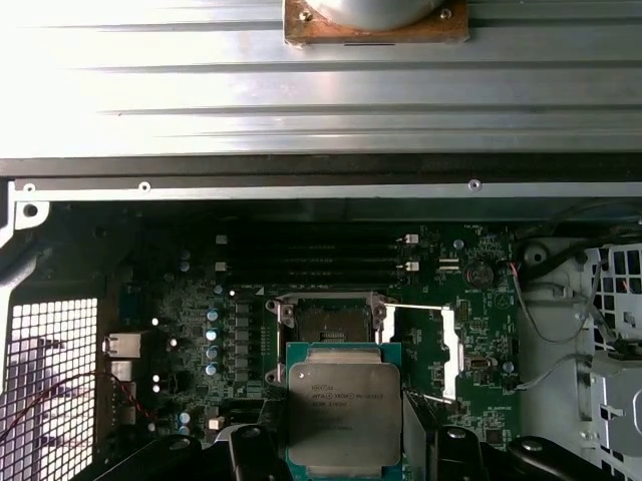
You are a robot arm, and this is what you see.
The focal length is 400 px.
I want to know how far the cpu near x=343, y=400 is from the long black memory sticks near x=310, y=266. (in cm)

approximately 16.7 cm

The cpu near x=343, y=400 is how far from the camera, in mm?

approximately 148 mm

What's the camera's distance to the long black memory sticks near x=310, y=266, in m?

approximately 0.308 m

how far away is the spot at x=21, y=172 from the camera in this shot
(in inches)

approximately 6.5 in

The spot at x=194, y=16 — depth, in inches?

approximately 13.7 in

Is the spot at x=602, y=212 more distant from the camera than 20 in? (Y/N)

N

